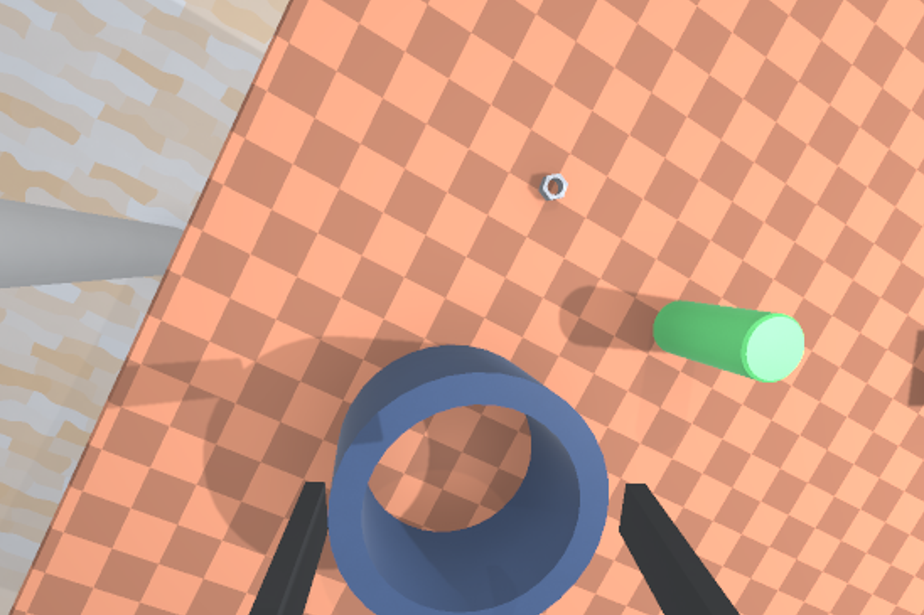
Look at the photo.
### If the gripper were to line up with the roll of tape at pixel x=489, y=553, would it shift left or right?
That's right.

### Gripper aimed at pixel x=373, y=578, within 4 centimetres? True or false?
false

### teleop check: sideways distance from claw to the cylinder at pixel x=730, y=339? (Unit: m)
From here, 0.097 metres to the right.

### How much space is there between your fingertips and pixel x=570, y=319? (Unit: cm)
I estimate 11.8 centimetres.

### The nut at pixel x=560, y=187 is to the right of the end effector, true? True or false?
true

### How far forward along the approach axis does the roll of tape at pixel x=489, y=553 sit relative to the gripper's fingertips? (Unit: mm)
I'd say 65 millimetres.

